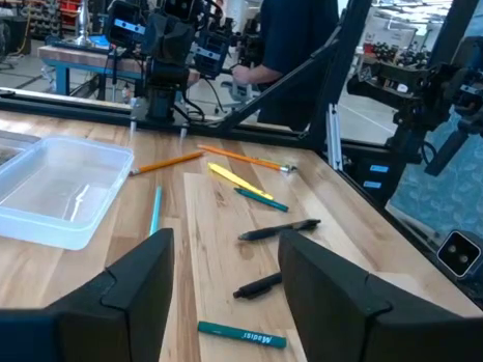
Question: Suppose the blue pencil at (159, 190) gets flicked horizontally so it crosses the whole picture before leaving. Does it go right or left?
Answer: right

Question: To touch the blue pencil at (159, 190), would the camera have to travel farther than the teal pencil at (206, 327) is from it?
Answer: yes

